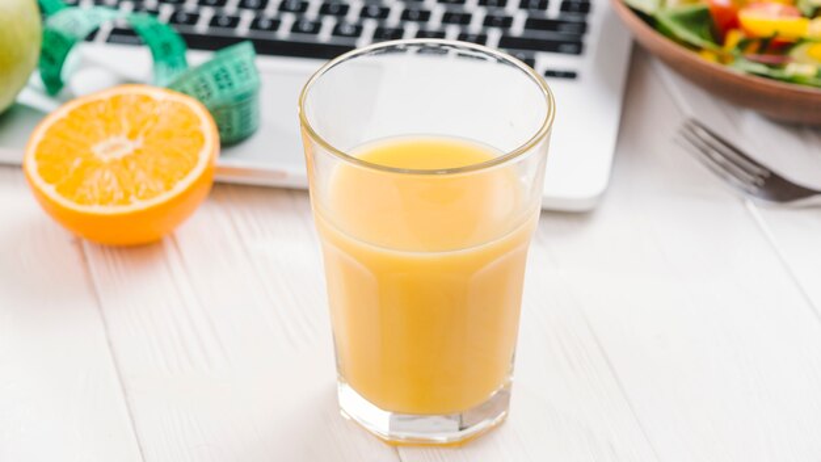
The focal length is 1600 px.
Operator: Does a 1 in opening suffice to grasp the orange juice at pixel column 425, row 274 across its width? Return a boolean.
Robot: False
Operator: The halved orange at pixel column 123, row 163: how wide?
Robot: 3.0 in.
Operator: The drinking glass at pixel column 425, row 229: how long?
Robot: 5.3 in.
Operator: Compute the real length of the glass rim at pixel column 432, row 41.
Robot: 3.1 in.
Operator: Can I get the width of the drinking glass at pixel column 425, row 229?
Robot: 2.9 in.
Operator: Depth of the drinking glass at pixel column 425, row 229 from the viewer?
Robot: 20.1 in.
